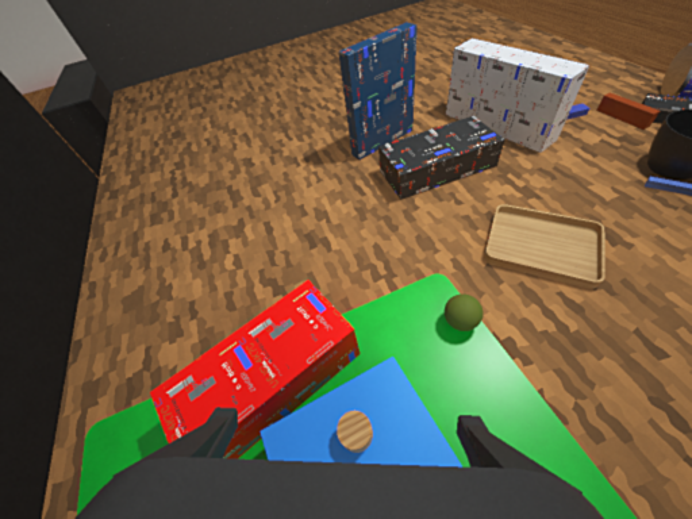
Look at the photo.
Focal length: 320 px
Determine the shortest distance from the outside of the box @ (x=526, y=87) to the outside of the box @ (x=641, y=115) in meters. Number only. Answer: 0.119
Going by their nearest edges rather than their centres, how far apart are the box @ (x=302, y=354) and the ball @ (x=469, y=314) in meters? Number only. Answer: 0.099
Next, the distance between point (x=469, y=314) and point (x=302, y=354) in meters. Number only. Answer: 0.172
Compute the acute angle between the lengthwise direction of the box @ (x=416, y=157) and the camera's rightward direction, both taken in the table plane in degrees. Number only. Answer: 20
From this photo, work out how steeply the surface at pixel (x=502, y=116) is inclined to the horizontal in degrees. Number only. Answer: 90
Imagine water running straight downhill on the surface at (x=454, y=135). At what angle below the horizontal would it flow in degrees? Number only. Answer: 0
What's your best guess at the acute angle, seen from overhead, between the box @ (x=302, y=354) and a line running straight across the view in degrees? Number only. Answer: 39
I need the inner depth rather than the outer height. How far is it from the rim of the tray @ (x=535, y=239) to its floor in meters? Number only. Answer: 0.011
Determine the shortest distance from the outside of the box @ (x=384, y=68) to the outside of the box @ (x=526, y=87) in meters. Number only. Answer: 0.081
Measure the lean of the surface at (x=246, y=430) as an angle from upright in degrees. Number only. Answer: 0
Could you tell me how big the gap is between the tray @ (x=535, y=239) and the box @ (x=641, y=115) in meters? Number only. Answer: 0.262
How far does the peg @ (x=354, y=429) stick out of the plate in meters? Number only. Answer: 0.019
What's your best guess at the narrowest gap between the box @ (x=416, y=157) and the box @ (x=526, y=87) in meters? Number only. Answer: 0.046
